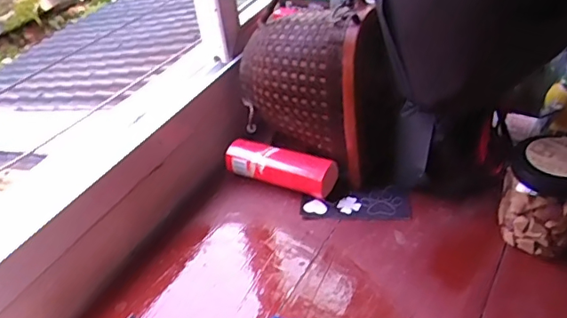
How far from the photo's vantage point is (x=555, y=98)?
0.77m

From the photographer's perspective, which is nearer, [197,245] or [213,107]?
[197,245]

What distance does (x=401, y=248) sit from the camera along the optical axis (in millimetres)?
660

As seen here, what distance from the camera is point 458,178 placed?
68.3 cm

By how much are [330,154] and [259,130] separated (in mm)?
131

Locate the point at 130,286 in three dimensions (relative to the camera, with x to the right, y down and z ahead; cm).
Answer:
(-18.5, 15.4, 64.5)

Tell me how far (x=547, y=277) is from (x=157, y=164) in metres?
0.51

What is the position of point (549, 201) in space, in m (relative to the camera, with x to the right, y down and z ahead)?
(0.294, 0.047, 0.590)

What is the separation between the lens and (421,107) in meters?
0.65

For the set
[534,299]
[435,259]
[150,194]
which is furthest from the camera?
[150,194]

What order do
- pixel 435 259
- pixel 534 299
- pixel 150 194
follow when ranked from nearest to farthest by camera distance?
pixel 534 299 < pixel 435 259 < pixel 150 194

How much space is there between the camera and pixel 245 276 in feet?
2.11

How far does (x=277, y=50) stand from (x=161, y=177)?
23.3cm

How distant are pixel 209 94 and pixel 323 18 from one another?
0.679 feet

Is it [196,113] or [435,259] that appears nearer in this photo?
[435,259]

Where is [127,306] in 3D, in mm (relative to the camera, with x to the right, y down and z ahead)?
(-182, 171, 624)

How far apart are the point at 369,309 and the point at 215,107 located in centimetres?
35.9

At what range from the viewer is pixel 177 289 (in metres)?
0.64

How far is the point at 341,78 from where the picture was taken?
0.66 m

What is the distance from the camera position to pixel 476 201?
698 millimetres

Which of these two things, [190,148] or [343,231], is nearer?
[343,231]

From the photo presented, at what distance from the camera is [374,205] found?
0.72m

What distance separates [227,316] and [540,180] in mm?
375
